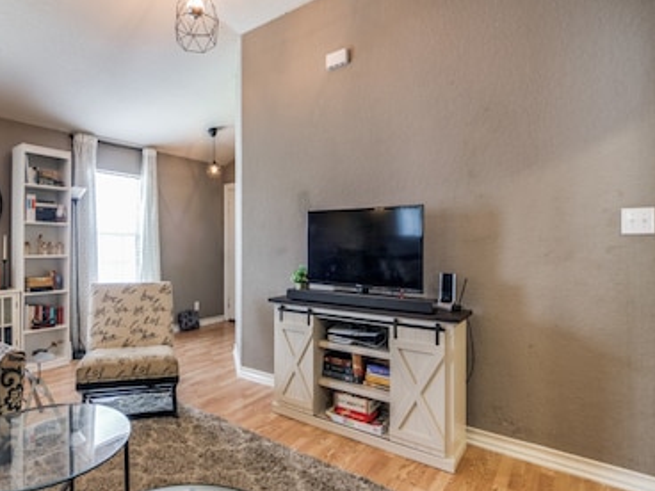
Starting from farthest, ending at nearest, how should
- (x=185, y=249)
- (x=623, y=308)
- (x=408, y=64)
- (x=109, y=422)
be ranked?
(x=185, y=249) → (x=408, y=64) → (x=623, y=308) → (x=109, y=422)

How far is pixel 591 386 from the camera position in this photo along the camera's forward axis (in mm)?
2447

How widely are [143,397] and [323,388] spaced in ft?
4.43

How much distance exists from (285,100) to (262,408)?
2348 millimetres

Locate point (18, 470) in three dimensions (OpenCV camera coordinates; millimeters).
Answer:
(-1124, 821, 1306)

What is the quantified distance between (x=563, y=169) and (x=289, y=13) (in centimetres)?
223

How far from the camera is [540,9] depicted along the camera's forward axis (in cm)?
253

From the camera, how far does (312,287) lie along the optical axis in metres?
3.03

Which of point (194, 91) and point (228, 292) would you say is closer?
point (194, 91)

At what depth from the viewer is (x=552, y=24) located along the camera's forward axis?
250 centimetres

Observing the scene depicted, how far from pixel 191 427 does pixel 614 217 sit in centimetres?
257

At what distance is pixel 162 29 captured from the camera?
10.1 feet

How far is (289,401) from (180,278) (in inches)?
125

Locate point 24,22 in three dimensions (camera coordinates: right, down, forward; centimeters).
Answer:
(-216, -159, 254)

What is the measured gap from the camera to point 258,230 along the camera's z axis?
135 inches

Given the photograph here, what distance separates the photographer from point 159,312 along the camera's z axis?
3018mm

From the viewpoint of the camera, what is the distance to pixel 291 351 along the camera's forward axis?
2.82 metres

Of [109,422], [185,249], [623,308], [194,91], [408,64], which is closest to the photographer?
[109,422]

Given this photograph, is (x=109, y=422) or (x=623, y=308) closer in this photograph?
(x=109, y=422)

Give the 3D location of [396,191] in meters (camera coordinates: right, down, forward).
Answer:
(0.39, -0.35, 2.86)

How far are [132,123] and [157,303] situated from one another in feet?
7.72

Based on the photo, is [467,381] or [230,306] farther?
[230,306]

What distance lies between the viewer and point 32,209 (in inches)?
142
